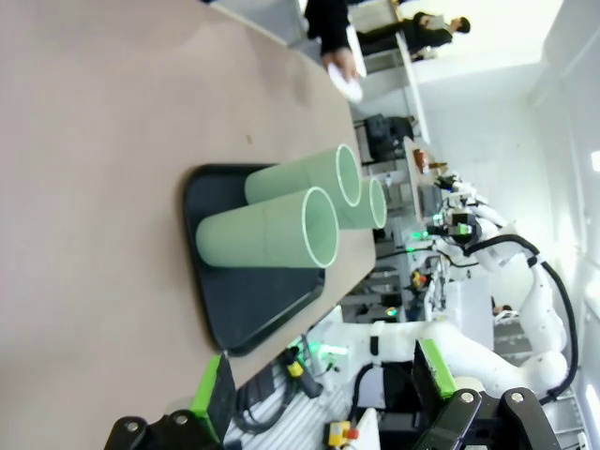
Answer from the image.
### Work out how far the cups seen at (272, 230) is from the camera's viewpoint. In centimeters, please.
Roughly 34 centimeters from the viewpoint.

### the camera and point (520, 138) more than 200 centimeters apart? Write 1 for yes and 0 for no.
1

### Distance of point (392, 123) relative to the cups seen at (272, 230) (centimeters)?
Estimated: 303 centimeters.

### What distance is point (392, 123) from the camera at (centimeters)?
Roughly 305 centimeters.

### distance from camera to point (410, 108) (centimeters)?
That's 352 centimeters.

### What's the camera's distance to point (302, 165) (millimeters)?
453 millimeters.

